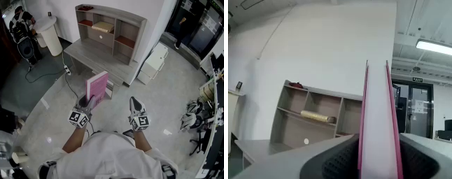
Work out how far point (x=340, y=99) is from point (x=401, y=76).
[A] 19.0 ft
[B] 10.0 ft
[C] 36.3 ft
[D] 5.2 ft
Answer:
[B] 10.0 ft
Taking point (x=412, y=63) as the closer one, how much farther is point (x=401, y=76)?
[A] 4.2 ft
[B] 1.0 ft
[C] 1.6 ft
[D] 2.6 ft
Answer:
[D] 2.6 ft
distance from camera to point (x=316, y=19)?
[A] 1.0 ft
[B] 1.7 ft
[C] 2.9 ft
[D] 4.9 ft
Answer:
[D] 4.9 ft
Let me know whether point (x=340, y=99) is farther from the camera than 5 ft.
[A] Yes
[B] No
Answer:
[B] No
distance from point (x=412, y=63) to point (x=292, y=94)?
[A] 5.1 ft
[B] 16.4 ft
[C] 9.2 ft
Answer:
[C] 9.2 ft
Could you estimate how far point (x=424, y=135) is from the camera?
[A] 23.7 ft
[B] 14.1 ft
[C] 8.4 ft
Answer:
[C] 8.4 ft
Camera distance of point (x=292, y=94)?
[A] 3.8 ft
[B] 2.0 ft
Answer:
[A] 3.8 ft
